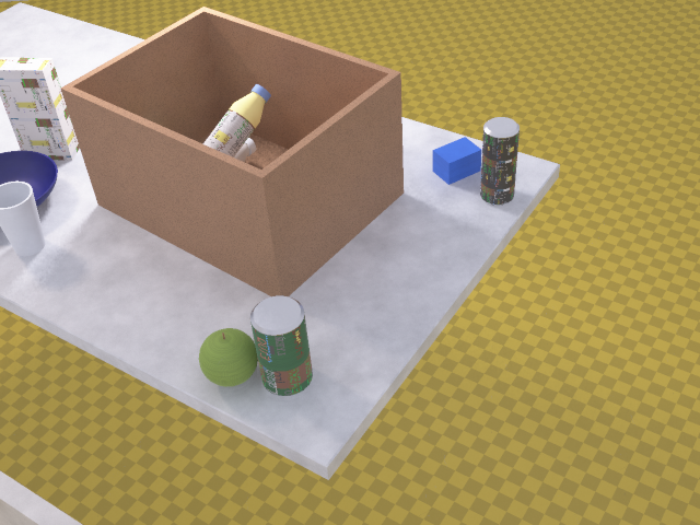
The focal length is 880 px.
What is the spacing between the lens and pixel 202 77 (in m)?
1.512

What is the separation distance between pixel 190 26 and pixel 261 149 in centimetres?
23.4

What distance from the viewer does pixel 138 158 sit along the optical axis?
1.275m

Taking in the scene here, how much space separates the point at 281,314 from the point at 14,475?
128.1 centimetres

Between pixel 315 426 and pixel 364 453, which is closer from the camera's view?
pixel 315 426

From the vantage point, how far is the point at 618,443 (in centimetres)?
201.6

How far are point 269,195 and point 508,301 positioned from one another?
1357mm

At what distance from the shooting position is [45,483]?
2029 millimetres

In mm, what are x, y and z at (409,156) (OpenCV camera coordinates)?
(101, -178, 1494)

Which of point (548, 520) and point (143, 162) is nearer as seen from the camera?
point (143, 162)

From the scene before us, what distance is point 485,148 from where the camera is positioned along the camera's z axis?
1.327m

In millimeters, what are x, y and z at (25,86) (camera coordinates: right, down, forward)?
(-532, -288, 1453)

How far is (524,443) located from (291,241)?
1047mm

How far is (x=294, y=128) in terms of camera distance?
58.39 inches

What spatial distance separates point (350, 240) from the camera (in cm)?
134.3

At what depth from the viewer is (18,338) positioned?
237.8 cm

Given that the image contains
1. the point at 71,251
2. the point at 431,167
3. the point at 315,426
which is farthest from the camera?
the point at 431,167
